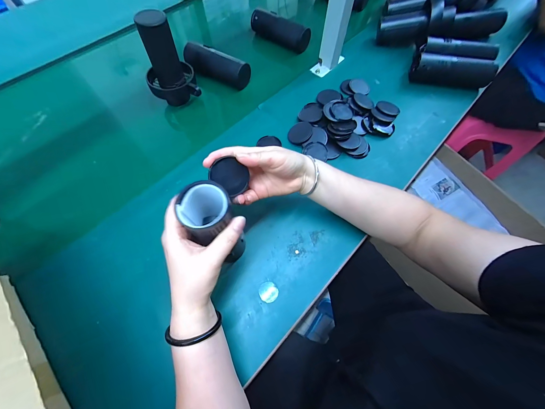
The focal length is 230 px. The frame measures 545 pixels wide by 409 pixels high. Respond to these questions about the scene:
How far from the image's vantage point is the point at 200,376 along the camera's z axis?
0.784 ft

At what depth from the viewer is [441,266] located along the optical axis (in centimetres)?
28.9

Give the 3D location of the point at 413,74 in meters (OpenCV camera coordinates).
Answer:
(0.335, -0.309, 0.546)

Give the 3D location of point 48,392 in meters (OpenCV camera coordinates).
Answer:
(-0.277, 0.232, 0.284)

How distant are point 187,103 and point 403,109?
19.38 inches

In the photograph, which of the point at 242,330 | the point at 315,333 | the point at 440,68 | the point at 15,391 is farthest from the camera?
the point at 315,333

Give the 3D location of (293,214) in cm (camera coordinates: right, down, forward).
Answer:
(3.6, 1.8, 40.4)

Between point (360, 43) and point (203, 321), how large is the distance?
0.74 metres

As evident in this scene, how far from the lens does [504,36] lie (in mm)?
652

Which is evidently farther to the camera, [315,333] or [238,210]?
[315,333]

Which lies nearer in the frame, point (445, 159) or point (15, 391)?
point (15, 391)

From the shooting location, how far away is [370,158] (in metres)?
0.46

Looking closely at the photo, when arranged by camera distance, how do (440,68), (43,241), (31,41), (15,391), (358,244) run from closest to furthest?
(15,391), (358,244), (43,241), (440,68), (31,41)

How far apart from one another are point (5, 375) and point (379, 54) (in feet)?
2.74

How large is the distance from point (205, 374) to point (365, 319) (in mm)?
358

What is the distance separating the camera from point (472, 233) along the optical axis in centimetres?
26.8

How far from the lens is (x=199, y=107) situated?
58.5 cm

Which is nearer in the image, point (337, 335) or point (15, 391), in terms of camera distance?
point (15, 391)

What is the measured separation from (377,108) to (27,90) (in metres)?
0.84

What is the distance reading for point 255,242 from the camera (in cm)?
38.2

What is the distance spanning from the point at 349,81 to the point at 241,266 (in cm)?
47.9

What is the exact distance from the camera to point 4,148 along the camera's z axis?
47.2cm

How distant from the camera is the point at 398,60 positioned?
23.30 inches
